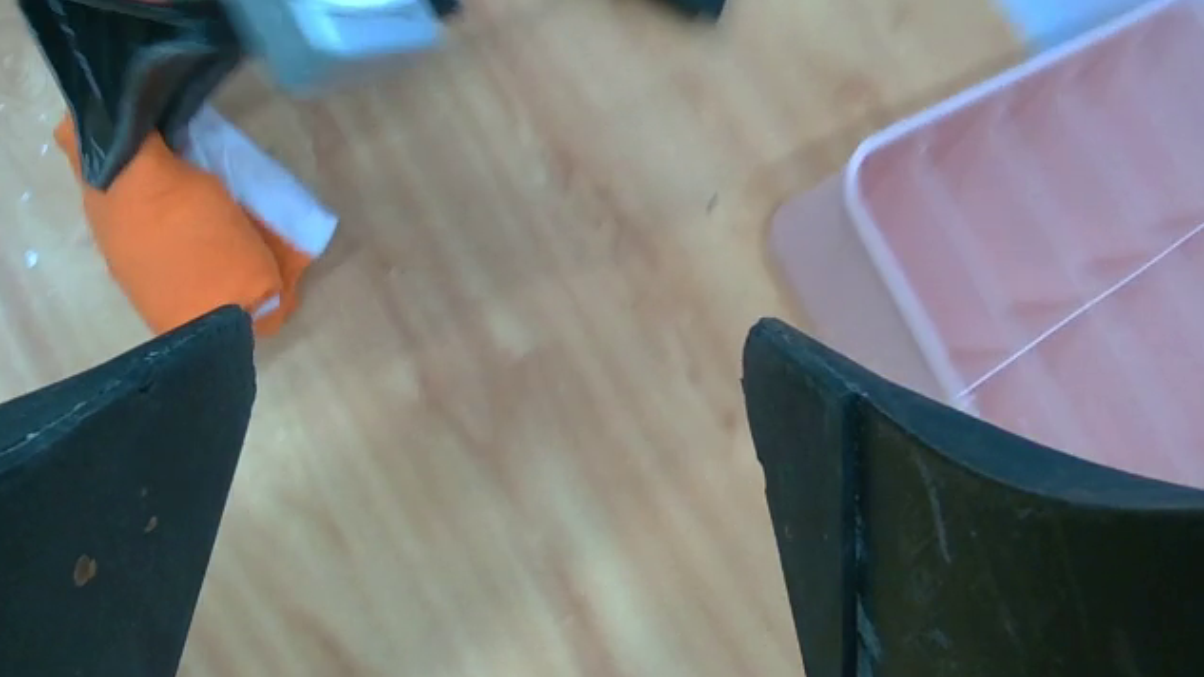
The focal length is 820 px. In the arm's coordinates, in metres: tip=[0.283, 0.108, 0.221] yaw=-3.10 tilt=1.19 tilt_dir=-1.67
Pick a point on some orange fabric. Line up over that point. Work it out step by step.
Orange fabric: at (193, 255)
Where the gripper would land: (360, 411)
Error right in the picture ≈ -0.069 m
Error up in the picture ≈ 0.053 m
Picture right, in the arm's axes = (cos(yaw), sin(yaw)) = (cos(-3.10), sin(-3.10)) = (-0.999, -0.042)
Picture up, in the arm's axes = (-sin(yaw), cos(yaw)) = (0.042, -0.999)
Move = error right · picture right + error up · picture up = -0.069 · (-0.999, -0.042) + 0.053 · (0.042, -0.999) = (0.071, -0.050) m
Target = tip + move = (0.283, 0.108) + (0.071, -0.050) = (0.354, 0.058) m
Length of the move = √(0.071² + (-0.050)²) = 0.087 m
Already lined up (within 0.02 m)? 0.087 ≥ 0.02, so no
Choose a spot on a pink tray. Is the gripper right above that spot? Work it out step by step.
Pink tray: at (1090, 288)
Where the gripper would land: (360, 411)
Error right in the picture ≈ 0.389 m
Error up in the picture ≈ 0.070 m
Picture right, in the arm's axes = (cos(yaw), sin(yaw)) = (cos(-3.10), sin(-3.10)) = (-0.999, -0.042)
Picture up, in the arm's axes = (-sin(yaw), cos(yaw)) = (0.042, -0.999)
Move = error right · picture right + error up · picture up = 0.389 · (-0.999, -0.042) + 0.070 · (0.042, -0.999) = (-0.386, -0.086) m
Target = tip + move = (0.283, 0.108) + (-0.386, -0.086) = (-0.103, 0.022) m
Length of the move = √((-0.386)² + (-0.086)²) = 0.395 m
Lined up (within 0.02 m)? 0.395 ≥ 0.02, so no
